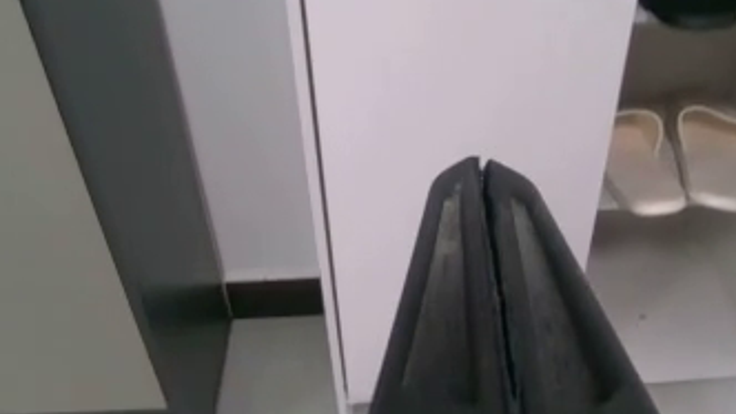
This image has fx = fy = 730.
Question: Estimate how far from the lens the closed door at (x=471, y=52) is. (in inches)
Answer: 21.8 in.

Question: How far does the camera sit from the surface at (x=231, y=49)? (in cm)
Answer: That's 85.9 cm.

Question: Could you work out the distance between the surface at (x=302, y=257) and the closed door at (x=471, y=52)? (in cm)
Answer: 57.4 cm or so.

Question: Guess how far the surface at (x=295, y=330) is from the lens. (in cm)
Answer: 110.0 cm.

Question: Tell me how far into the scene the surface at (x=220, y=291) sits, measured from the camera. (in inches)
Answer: The depth is 41.9 in.

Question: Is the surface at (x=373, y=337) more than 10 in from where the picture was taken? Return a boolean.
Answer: True

